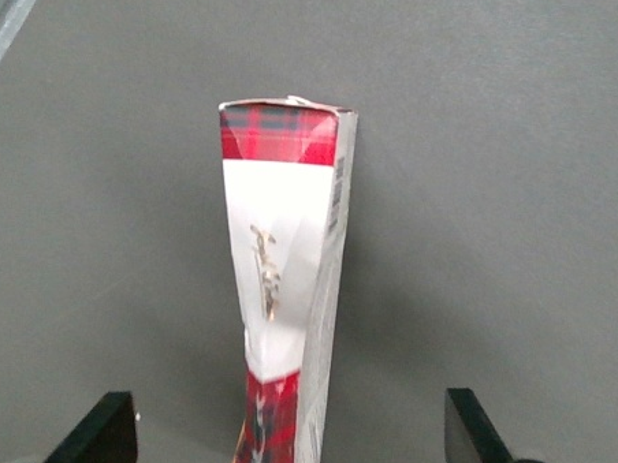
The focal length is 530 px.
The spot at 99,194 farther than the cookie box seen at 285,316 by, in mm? 120
